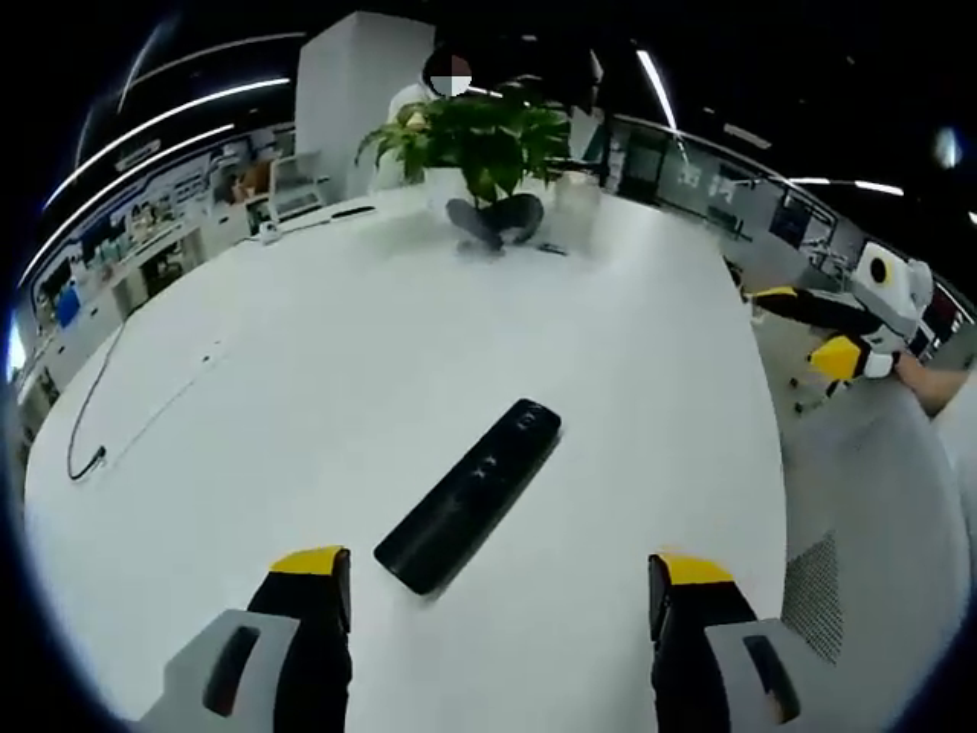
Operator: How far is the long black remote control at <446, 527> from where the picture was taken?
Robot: I'd say 0.163 m.
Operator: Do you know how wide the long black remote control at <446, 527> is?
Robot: Best guess: 0.041 m.
